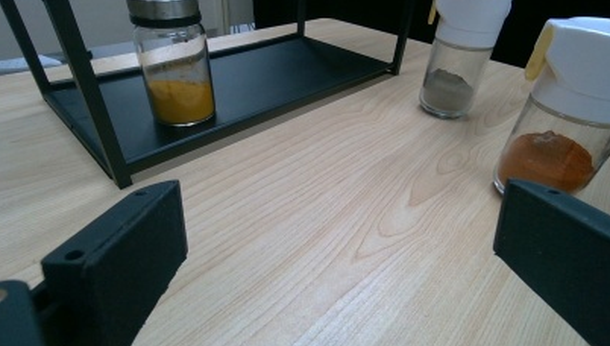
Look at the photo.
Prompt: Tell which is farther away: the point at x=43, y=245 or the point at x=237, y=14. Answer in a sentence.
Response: The point at x=237, y=14 sits farther back.

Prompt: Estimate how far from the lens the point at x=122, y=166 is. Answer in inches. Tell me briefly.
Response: Estimated at 10.2 inches.

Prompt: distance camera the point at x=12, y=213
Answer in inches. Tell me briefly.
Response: About 9.3 inches from the camera.

